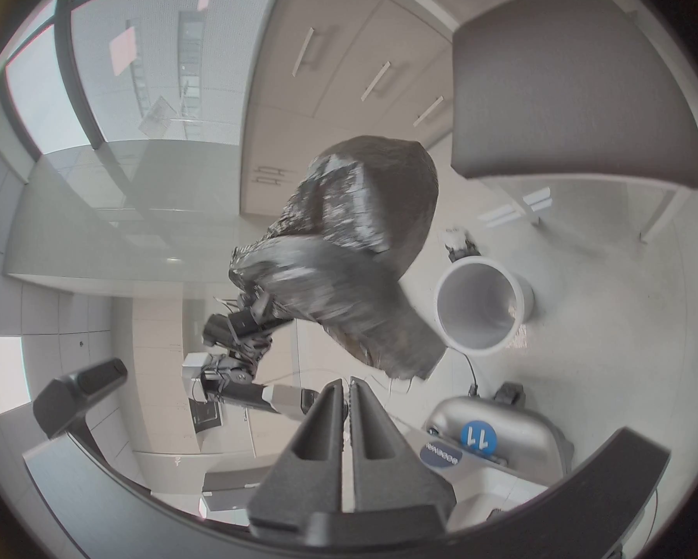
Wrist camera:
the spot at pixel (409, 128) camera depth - 64 cm.
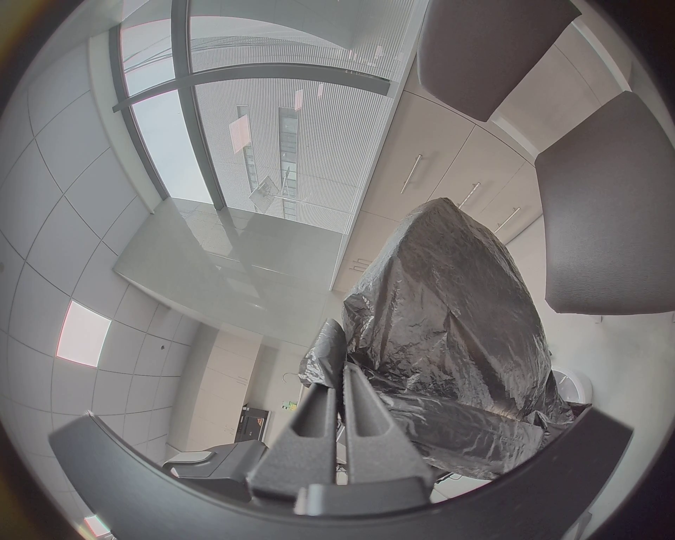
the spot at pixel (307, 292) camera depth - 132 cm.
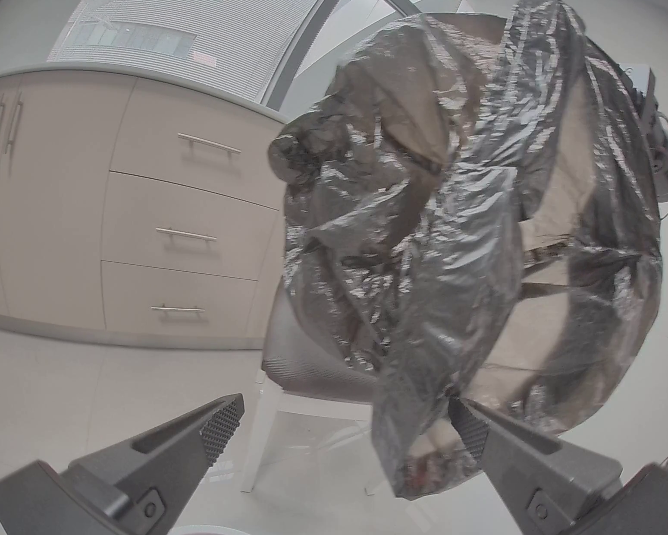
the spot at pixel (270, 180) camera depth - 57 cm.
